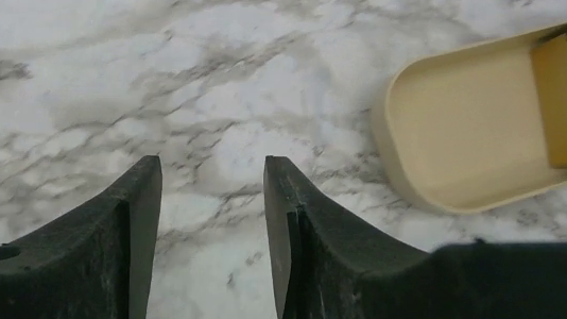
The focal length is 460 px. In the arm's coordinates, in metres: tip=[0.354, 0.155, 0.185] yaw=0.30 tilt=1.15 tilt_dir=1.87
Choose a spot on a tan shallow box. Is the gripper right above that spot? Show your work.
Tan shallow box: pixel (458, 129)
Going straight down, the gripper lands at: (221, 203)
Gap right in the image ≈ 0.169 m
Gap up in the image ≈ 0.049 m
Image right, in the arm's axes = (cos(yaw), sin(yaw)) = (cos(0.30), sin(0.30)) = (0.955, 0.296)
Image up, in the arm's axes = (-sin(yaw), cos(yaw)) = (-0.296, 0.955)
Move = gap right × image right + gap up × image up = 0.169 × (0.955, 0.296) + 0.049 × (-0.296, 0.955) = (0.147, 0.097) m
Target = tip + move = (0.354, 0.155) + (0.147, 0.097) = (0.501, 0.252) m
Distance to move = √(0.147² + 0.097²) = 0.176 m
Lined up (within 0.02 m)? 0.176 ≥ 0.02, so no
